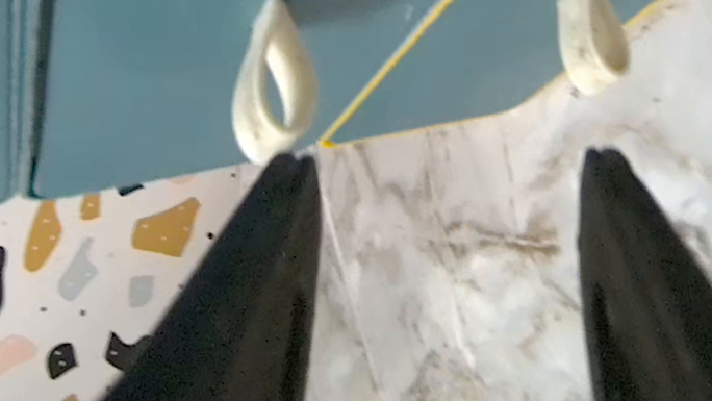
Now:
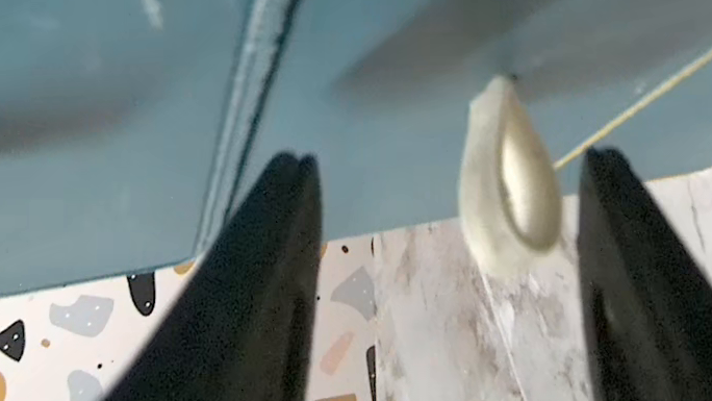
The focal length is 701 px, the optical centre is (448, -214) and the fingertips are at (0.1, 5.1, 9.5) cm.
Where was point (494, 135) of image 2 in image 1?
[262, 45]
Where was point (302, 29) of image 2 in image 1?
out of view
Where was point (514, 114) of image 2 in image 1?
[283, 27]
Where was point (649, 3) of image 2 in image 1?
out of view
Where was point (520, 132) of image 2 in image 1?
[286, 42]
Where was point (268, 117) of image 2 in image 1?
[57, 33]
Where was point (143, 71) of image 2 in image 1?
out of view
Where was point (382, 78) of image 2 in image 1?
out of view
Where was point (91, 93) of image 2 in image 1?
out of view
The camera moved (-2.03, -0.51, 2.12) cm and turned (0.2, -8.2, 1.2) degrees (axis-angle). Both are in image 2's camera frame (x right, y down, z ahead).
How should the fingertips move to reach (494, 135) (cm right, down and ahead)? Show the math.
In image 1: (262, 45)
Lens distortion: small
Corrected for the turn = (262, 45) rotated by (-0.2, 8.2, -1.2) degrees = (371, 44)
Shift in x = 371 - 494 = -123 px
Pixels from centre = 371 - 448 = -77 px
Depth = (focal length · move right - pixels from centre · move ahead) / shift = (701 · (-2.03) - (-77) · 2.12) / (-123) = (-1423.03 - (-163.24)) / (-123) = -1259.79 / (-123) = 10.2 cm
Right of the camera ≈ 0.7 cm
Down from the camera ≈ 4.7 cm
Offset = (right, down, depth) - fingertips = (0.7, 4.7, 10.2) - (0.1, 5.1, 9.5) = (0.6, -0.4, 0.7) cm
Between the fingers? maybe
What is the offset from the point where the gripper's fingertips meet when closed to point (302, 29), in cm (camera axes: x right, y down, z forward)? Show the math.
In image 1: out of view, so can't triangulate
Depth by eye ≈ 7.9 cm
Right of the camera ≈ -1.7 cm
Down from the camera ≈ 2.6 cm
Offset = (right, down, depth) - fingertips = (-1.7, 2.6, 7.9) - (0.1, 5.1, 9.5) = (-1.8, -2.5, -1.6) cm
Between the fingers? no
